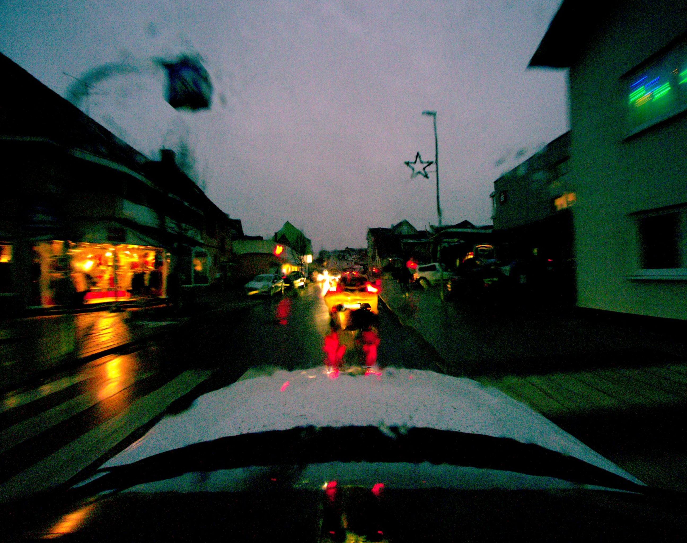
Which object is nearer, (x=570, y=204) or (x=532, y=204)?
(x=570, y=204)

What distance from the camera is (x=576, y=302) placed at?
20.4 ft

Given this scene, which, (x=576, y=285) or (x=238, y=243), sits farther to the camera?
(x=238, y=243)

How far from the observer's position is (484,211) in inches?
423

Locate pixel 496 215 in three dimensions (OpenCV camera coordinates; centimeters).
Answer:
(1812, -652, 3143)

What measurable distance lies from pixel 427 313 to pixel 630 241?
489 cm

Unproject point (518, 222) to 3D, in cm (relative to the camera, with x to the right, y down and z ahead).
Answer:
(1770, -494, 2682)

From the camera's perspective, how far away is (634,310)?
506 centimetres

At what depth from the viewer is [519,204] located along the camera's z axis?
26479mm

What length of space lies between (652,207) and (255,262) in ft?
90.7

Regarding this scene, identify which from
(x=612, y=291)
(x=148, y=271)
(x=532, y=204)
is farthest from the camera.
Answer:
(x=532, y=204)

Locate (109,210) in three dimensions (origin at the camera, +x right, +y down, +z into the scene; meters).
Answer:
(-10.35, -2.56, 11.17)

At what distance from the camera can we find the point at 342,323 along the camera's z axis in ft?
24.9

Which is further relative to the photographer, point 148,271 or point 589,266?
point 148,271

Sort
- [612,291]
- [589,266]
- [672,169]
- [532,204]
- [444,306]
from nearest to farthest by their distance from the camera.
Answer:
[672,169], [612,291], [589,266], [444,306], [532,204]

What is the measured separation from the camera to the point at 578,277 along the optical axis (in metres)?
6.17

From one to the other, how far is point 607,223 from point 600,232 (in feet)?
0.73

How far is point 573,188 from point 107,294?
1881 cm

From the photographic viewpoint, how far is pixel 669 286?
14.9 ft

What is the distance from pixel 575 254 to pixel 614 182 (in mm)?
1695

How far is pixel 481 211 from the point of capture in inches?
425

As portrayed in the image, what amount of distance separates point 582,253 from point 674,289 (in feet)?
5.84

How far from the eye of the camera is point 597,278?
18.9ft
